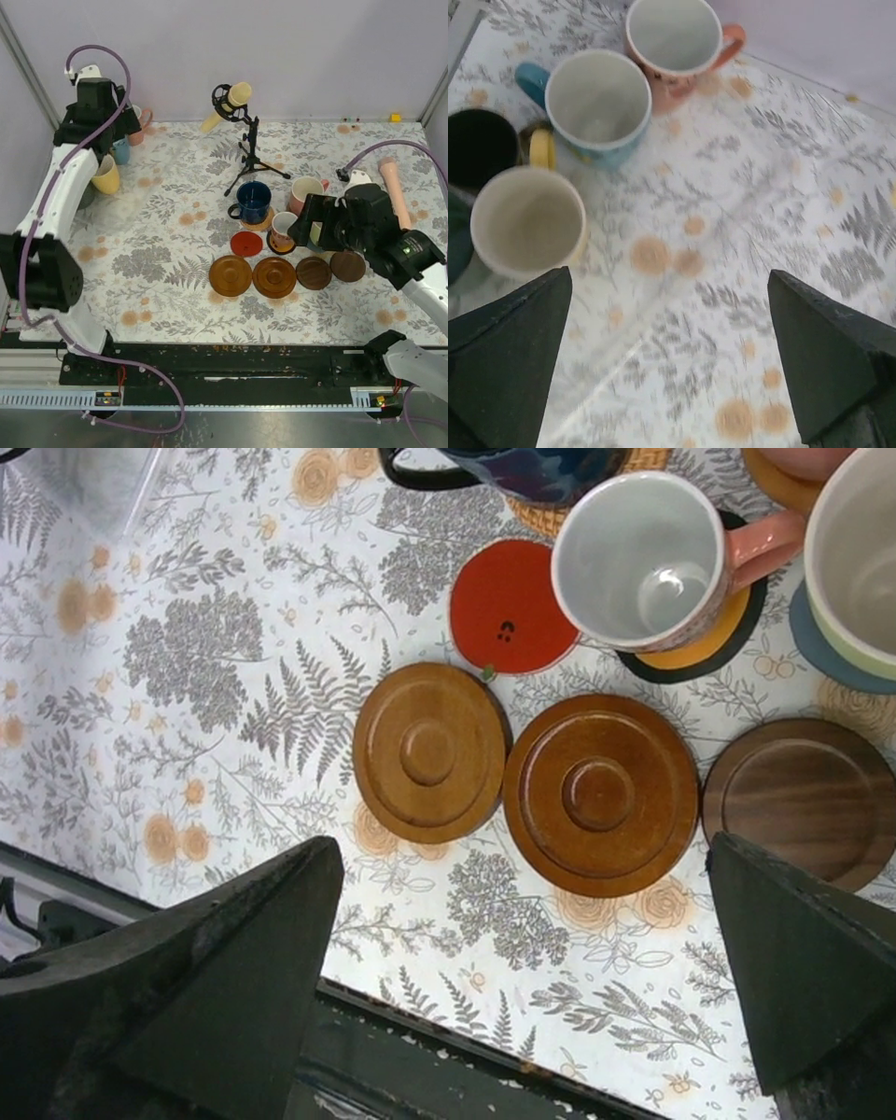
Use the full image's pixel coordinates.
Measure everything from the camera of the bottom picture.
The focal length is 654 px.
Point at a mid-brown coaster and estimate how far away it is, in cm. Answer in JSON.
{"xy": [428, 751], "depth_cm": 40.0}
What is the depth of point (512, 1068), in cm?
38.9
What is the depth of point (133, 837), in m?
0.529
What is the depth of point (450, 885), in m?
0.402
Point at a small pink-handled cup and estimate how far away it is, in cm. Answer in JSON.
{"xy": [643, 560], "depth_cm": 31.9}
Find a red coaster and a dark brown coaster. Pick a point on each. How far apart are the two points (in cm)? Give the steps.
Red coaster: pixel (508, 608), depth: about 37.6 cm
Dark brown coaster: pixel (802, 800), depth: about 31.1 cm
Offset across the image: about 17.8 cm
Depth offset = 37.6 - 31.1 = 6.5 cm
Straight-line distance = sqrt(offset across the image^2 + depth offset^2) = sqrt(17.8^2 + 6.5^2) = 18.9 cm
